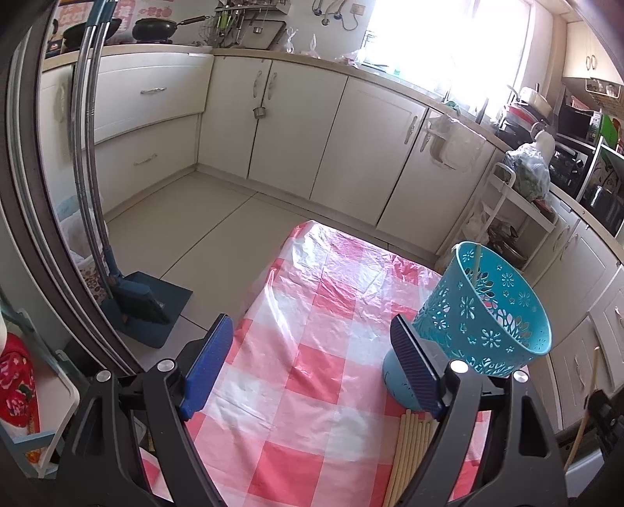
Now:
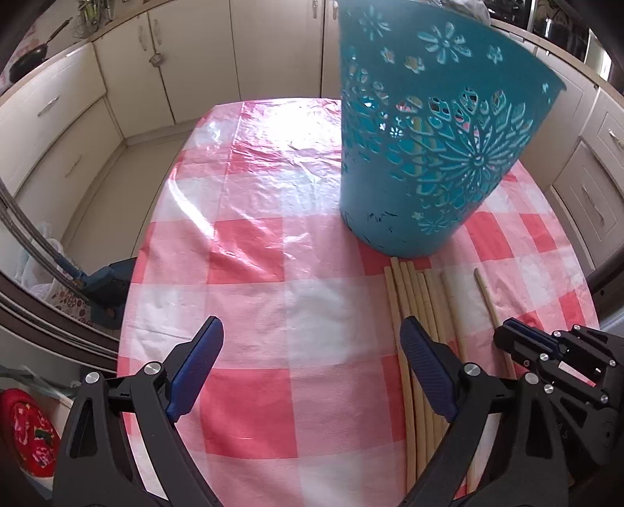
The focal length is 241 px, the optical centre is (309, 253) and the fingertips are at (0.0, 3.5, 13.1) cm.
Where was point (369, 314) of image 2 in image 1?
[380, 438]
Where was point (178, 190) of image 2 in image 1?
[274, 299]
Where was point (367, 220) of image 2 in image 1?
[400, 385]
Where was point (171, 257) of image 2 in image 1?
[260, 356]
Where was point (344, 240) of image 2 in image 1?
[379, 388]
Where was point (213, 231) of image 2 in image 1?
[296, 350]
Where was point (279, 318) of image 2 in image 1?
[327, 425]
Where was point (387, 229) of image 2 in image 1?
[410, 394]
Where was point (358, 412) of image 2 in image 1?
[354, 490]
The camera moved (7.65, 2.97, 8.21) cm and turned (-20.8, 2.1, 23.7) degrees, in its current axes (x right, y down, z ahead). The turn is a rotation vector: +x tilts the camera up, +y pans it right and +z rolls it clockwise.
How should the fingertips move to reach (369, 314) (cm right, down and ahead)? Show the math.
Same point in image 1: (380, 438)
Lens distortion: too large to triangulate
Depth ≈ 14.7 cm
Right of the camera ≈ 3.8 cm
Down from the camera ≈ 3.9 cm
Offset = (right, down, depth) − fingertips = (3.8, 3.9, 14.7) − (0.0, 3.5, 13.1) = (3.8, 0.4, 1.6) cm
Is that point where the fingertips would close? maybe
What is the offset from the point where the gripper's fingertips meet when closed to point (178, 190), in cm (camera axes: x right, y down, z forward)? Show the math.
Same point in image 1: (274, 299)
Lens distortion: too large to triangulate
Depth ≈ 19.7 cm
Right of the camera ≈ -12.4 cm
Down from the camera ≈ -6.0 cm
Offset = (right, down, depth) − fingertips = (-12.4, -6.0, 19.7) − (0.0, 3.5, 13.1) = (-12.4, -9.5, 6.6) cm
Is that point where the fingertips would close? no
